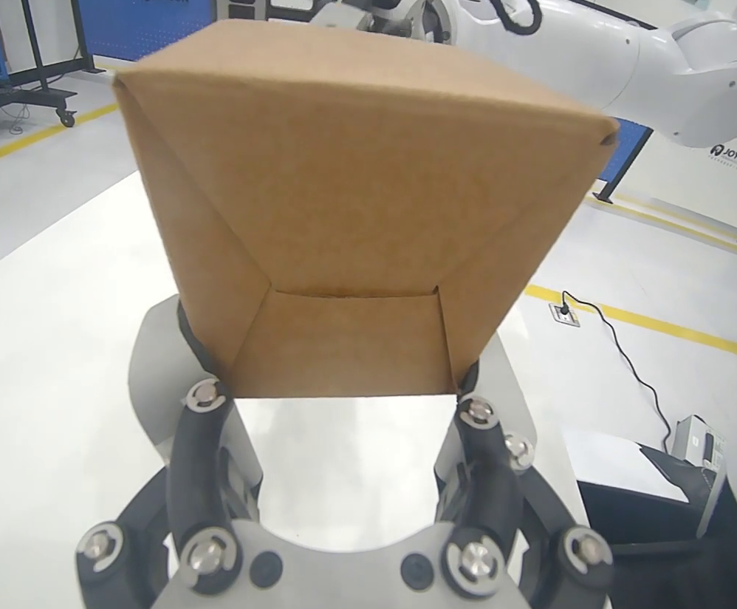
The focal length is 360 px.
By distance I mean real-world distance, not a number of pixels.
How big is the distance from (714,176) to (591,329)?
2486 millimetres

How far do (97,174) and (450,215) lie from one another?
6.886ft

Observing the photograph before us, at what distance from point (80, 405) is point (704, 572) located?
2.755 ft

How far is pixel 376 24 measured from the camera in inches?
7.45

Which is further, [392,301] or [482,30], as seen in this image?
[482,30]

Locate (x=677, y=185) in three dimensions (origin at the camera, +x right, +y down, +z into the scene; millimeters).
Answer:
(2573, -988, 2996)

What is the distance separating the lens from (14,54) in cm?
204.6

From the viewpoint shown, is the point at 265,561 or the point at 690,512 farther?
the point at 690,512

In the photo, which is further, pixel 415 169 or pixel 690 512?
pixel 690 512

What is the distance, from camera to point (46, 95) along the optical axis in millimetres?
1798

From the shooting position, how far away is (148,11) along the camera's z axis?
96.61 inches

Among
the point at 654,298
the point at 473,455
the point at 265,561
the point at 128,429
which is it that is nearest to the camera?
the point at 265,561

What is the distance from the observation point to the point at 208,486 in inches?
2.64

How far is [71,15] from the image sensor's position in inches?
96.61

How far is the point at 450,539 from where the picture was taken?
62 millimetres

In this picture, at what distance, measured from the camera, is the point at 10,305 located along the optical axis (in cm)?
28.5

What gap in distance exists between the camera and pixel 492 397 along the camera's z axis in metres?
0.100

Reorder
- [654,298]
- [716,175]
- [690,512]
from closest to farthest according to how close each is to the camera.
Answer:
1. [690,512]
2. [654,298]
3. [716,175]

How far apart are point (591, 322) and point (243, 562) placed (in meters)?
1.930

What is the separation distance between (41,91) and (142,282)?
2523mm

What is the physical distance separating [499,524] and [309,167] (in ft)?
0.253

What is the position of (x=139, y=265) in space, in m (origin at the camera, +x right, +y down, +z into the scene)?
(-0.249, -0.043, 0.367)

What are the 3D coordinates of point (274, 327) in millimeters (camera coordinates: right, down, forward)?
(-25, 6, 91)
